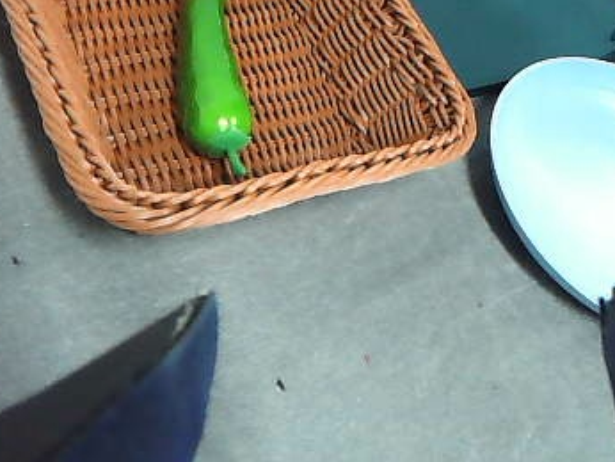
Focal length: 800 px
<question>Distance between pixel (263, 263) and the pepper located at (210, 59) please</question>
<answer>Around 10.2 cm, point to point.</answer>
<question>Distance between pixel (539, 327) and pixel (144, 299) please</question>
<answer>Around 19.9 cm, point to point.</answer>
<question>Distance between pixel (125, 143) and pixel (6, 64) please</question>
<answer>Around 7.5 cm, point to point.</answer>
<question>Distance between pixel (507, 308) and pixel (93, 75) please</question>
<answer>Around 24.0 cm, point to point.</answer>
